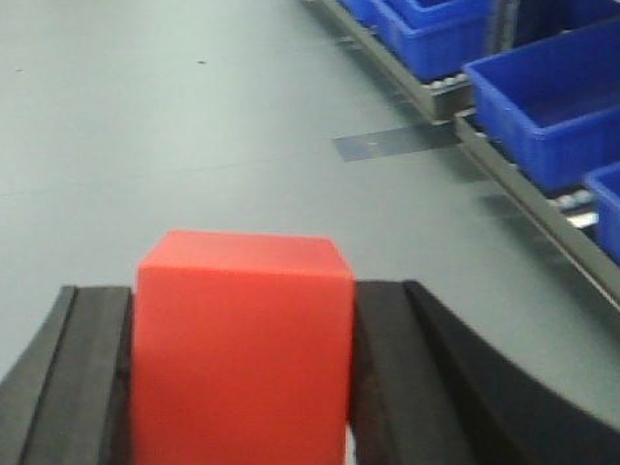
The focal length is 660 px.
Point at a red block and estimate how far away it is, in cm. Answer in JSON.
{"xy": [243, 317], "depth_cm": 10.5}
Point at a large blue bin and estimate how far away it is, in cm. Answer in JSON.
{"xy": [569, 101], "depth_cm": 147.2}
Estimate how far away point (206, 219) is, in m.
1.720
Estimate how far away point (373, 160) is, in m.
1.767
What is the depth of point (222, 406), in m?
0.108
